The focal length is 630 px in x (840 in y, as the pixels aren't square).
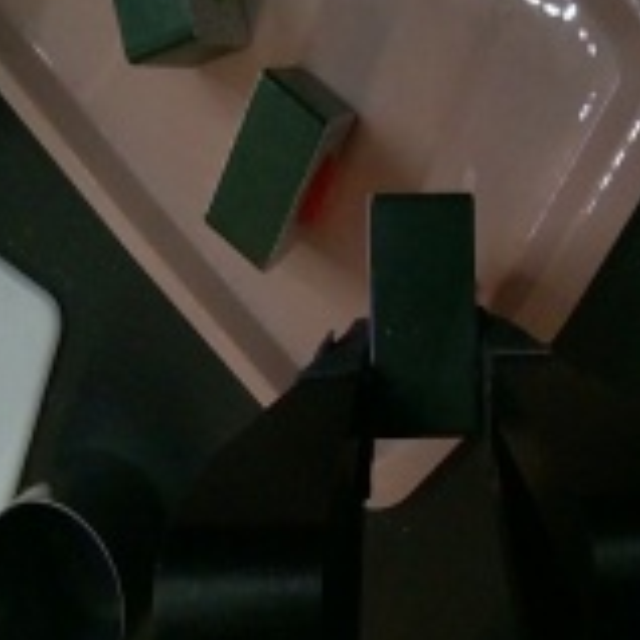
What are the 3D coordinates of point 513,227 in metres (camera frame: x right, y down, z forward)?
(0.059, -0.021, 0.187)

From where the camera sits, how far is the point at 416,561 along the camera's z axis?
215 mm

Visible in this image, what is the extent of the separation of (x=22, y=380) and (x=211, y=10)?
0.130 m

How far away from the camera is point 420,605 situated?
0.218 metres

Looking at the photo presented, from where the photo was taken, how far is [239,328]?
0.687 ft

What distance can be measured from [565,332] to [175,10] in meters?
0.131

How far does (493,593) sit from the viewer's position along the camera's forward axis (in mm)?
210

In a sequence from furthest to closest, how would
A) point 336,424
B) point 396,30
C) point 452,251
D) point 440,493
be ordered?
point 440,493, point 396,30, point 452,251, point 336,424

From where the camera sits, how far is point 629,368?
0.607 feet

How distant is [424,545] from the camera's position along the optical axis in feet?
0.700

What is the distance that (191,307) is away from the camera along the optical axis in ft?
0.685

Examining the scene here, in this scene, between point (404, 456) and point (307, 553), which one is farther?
point (404, 456)

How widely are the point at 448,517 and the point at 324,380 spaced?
115 millimetres

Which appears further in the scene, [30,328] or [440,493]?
[30,328]

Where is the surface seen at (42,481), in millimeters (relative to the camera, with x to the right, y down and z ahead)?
(-103, 45, 249)

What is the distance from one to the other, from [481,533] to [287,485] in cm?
14.1

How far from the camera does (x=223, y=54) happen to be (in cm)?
19.6

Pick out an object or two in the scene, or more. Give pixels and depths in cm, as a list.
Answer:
- metal cutter [38, 605]: 24.3 cm
- pink tray [517, 2]: 17.5 cm
